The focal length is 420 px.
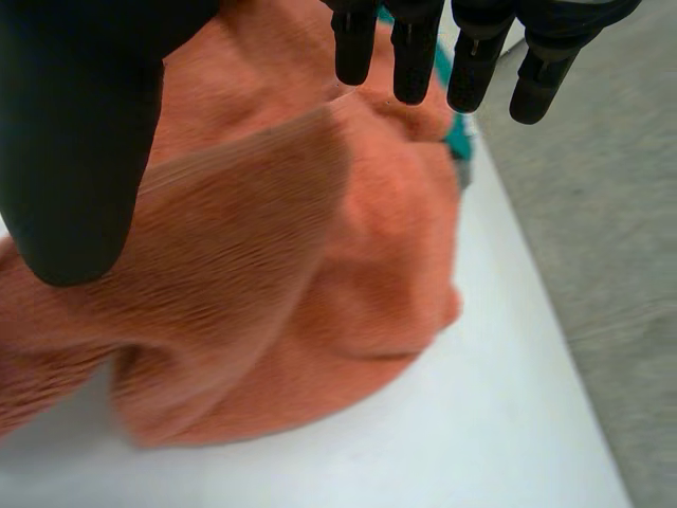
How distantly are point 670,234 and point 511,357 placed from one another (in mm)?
316

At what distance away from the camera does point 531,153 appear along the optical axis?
726 mm

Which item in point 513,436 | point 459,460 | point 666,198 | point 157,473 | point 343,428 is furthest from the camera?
point 666,198

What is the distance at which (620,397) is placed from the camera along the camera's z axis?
20.45 inches

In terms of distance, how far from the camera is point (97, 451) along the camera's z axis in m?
0.140

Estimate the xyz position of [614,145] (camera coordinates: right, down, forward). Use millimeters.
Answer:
(424, -160, 627)

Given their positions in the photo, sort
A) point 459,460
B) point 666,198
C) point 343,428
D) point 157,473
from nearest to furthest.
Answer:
point 157,473 → point 343,428 → point 459,460 → point 666,198

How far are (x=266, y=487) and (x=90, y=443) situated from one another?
7.3 cm

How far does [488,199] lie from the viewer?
0.628m

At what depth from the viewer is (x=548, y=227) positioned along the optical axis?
66.1 cm

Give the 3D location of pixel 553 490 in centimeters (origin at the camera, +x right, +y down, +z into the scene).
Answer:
(18.7, 20.4, 35.2)

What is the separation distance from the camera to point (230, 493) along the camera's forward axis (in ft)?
0.537

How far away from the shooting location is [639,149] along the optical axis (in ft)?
1.962

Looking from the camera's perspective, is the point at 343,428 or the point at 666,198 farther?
the point at 666,198

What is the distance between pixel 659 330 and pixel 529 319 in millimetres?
164

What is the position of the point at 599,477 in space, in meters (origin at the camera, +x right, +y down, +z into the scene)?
(0.283, 0.243, 0.442)

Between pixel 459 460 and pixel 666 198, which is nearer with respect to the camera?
pixel 459 460

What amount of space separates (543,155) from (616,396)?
15.58 inches

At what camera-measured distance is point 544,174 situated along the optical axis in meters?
0.697

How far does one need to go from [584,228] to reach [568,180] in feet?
0.292

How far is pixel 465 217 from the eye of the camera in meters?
0.508

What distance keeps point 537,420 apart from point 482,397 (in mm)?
102

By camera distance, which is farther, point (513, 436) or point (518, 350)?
point (518, 350)
